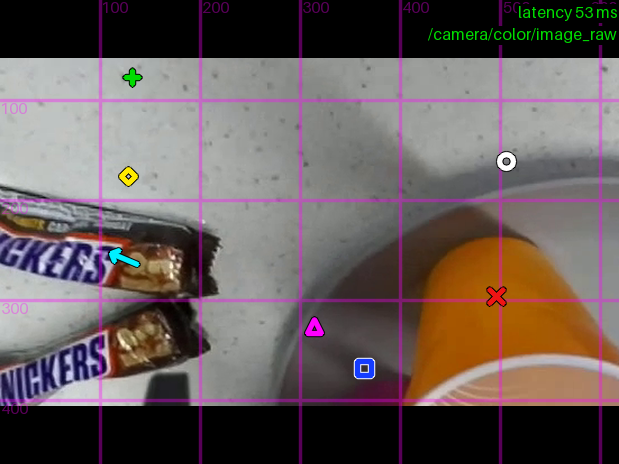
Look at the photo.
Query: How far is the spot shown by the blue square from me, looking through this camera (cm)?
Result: 37.8 centimetres.
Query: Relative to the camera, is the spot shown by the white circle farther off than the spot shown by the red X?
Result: Yep.
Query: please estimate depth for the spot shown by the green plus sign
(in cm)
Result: 33.4 centimetres.
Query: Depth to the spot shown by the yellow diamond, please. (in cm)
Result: 35.4 centimetres.
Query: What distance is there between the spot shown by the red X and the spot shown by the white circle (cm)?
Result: 7.5 centimetres.
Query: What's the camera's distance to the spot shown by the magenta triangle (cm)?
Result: 36.2 centimetres.
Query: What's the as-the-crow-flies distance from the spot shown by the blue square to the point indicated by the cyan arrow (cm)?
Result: 12.7 centimetres.
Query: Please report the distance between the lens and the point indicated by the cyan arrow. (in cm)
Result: 34.3 centimetres.
